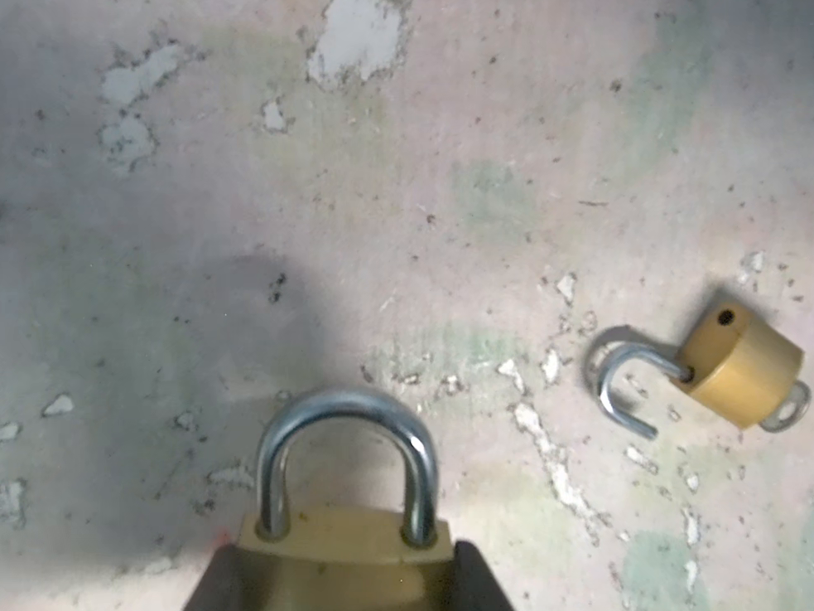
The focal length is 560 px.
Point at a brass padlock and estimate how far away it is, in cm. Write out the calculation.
Location: (349, 571)
Edge pixels: (243, 527), (452, 540)
Span in pixels = √((452 − 243)² + (540 − 527)²) = 209 px
Physical span ≈ 3.5 cm
Distance = focal length × physical span ÷ span in pixels = 560 × 3.5 ÷ 209 = 9.4 cm
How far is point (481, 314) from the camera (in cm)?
11.4
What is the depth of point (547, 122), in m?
0.11
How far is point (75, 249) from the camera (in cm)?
9.6
